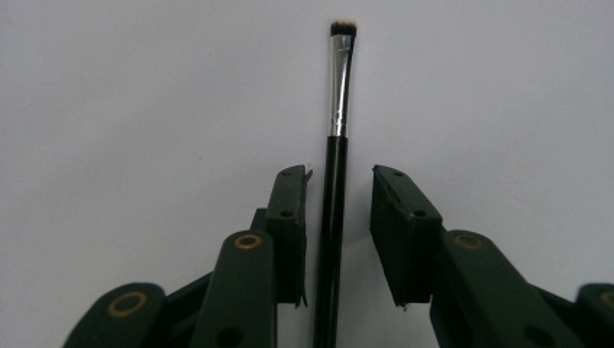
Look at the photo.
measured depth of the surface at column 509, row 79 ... 11.9 cm
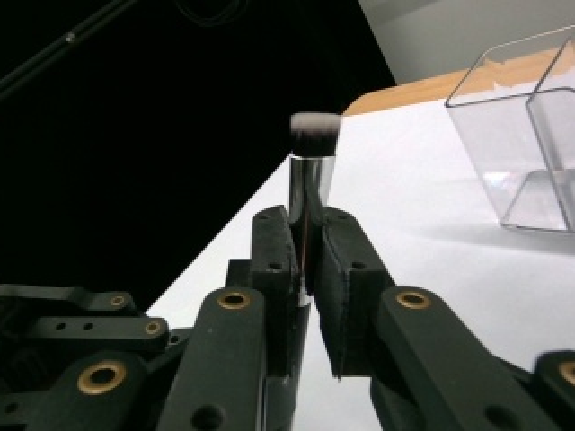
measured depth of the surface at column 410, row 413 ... 6.6 cm
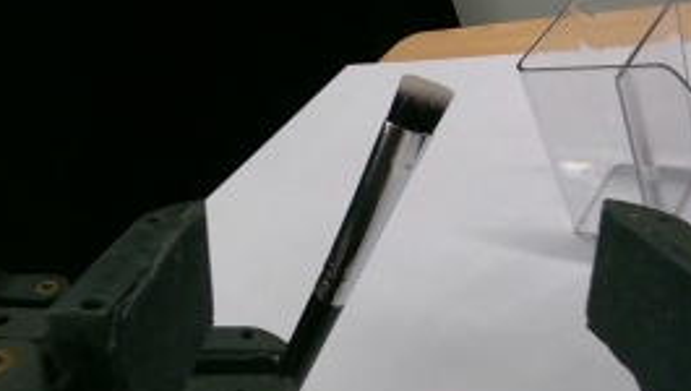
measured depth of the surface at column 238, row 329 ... 13.6 cm
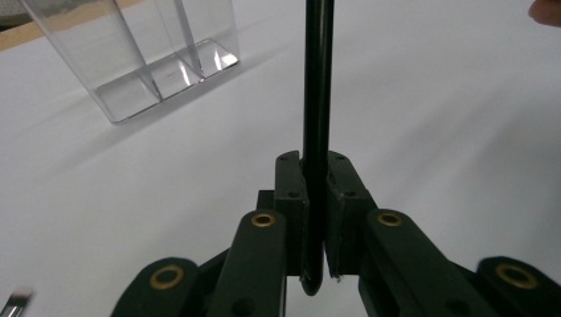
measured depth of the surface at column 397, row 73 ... 26.1 cm
